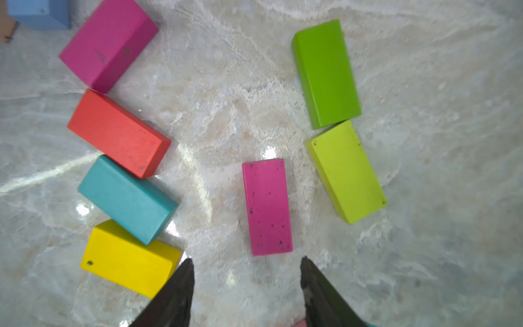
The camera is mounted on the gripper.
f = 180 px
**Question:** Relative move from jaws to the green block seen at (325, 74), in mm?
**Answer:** 47 to the right, 83 up and 67 forward

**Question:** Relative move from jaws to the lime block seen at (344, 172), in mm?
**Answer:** 62 to the right, 29 up and 44 forward

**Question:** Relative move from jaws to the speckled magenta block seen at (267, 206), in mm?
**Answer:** 11 to the right, 9 up and 35 forward

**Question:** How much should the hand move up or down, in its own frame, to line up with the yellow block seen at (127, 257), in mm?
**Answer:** 22 down

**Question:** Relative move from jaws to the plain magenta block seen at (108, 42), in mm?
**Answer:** 94 to the left, 100 up and 76 forward

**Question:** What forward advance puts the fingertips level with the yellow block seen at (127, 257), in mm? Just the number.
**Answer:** 22

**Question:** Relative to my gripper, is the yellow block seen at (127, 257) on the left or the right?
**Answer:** left

